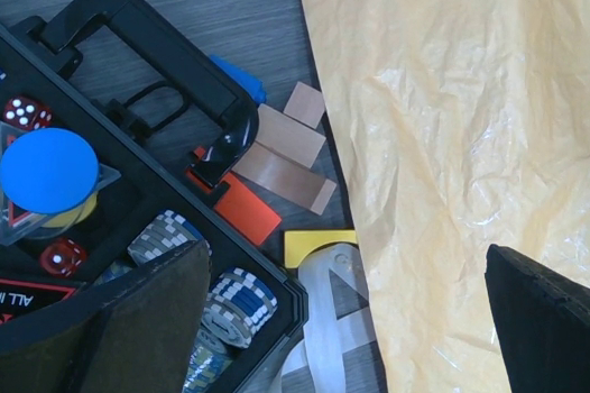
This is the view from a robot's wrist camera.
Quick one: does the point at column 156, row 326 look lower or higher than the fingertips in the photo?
In the photo, the point at column 156, row 326 appears lower than the fingertips.

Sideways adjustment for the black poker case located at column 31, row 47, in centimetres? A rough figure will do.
Looks like 19 cm to the left.

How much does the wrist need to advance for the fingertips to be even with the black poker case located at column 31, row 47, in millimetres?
I'd say 164 mm.

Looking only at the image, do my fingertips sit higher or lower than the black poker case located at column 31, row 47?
In the image, the fingertips appear lower than the black poker case located at column 31, row 47.

